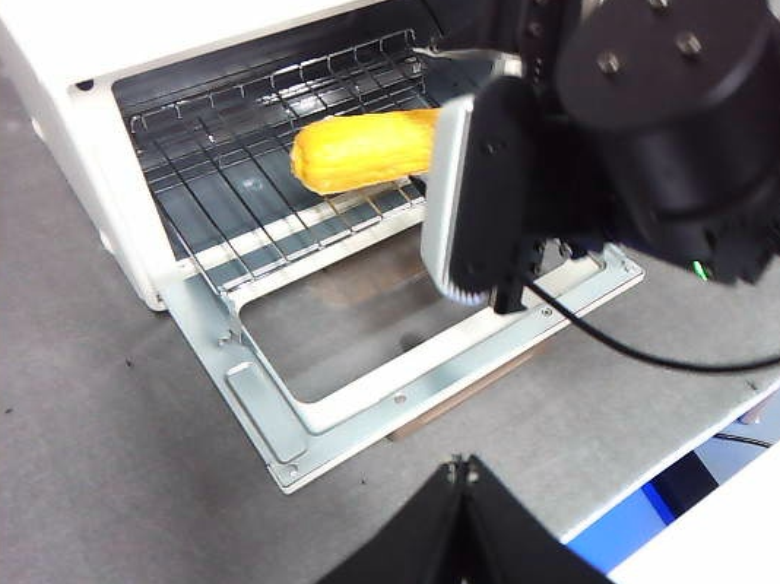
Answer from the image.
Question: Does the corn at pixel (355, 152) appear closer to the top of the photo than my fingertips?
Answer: Yes

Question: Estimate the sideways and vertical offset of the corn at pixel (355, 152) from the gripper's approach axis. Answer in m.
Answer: 0.066 m to the left, 0.039 m up

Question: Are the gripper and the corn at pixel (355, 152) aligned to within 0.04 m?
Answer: No

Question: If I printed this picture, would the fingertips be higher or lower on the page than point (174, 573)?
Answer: Higher

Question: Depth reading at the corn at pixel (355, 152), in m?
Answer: About 0.408 m

